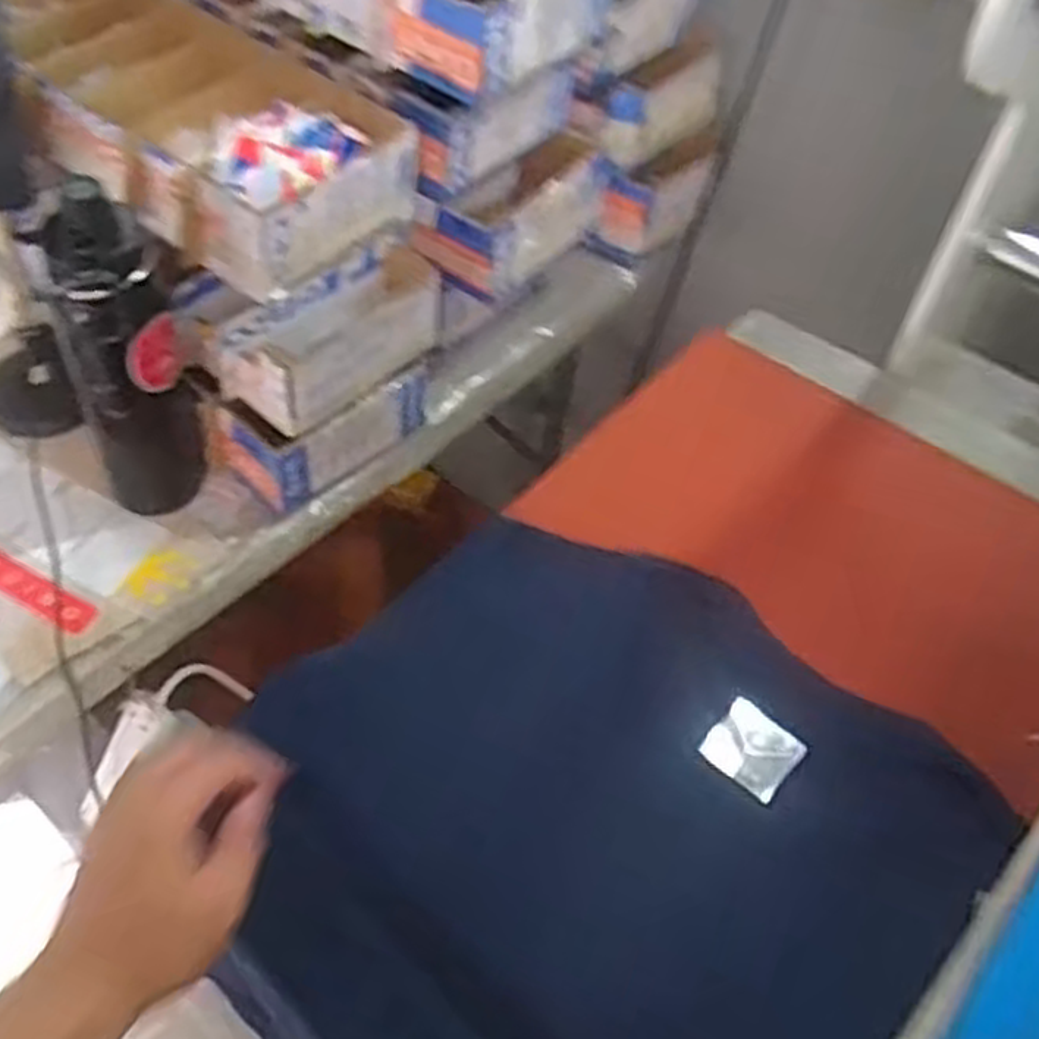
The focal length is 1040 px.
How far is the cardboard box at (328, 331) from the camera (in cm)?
79.7
